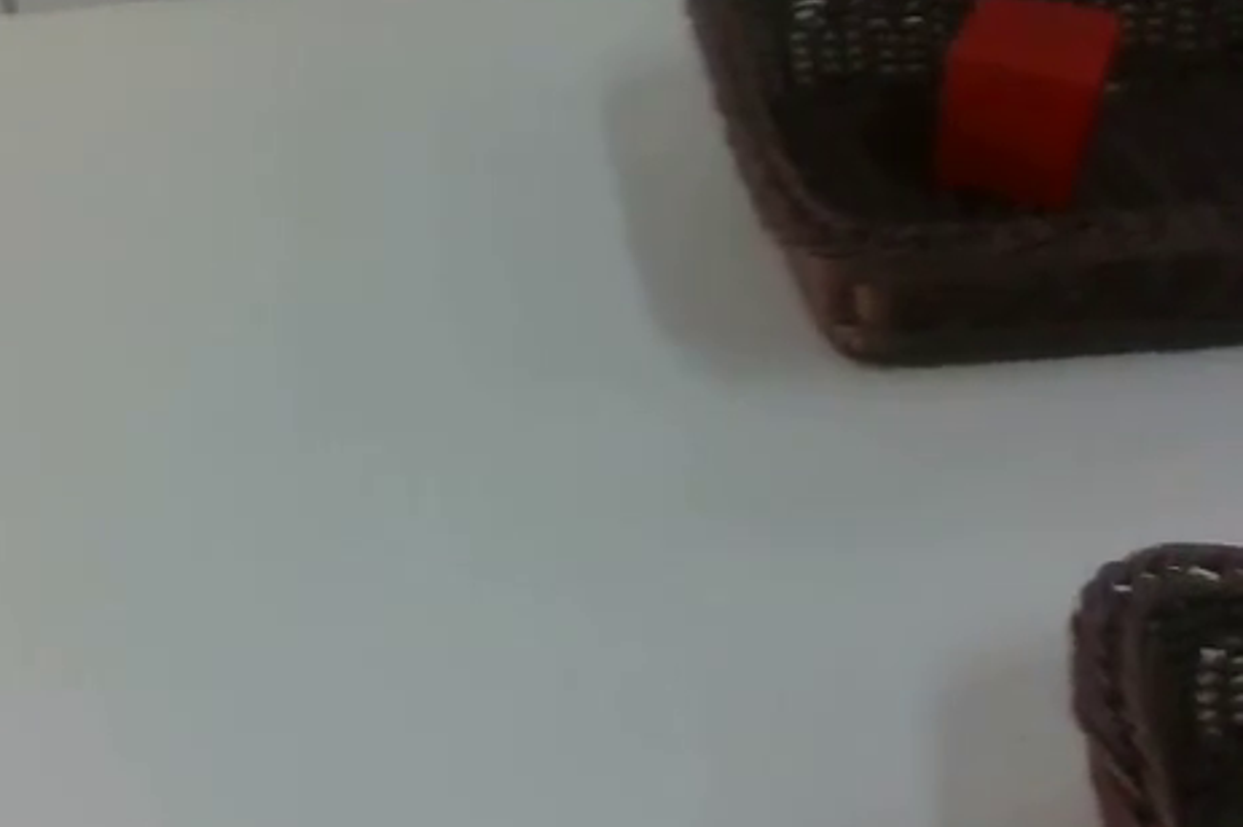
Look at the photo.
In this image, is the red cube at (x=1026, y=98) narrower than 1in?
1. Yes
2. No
2
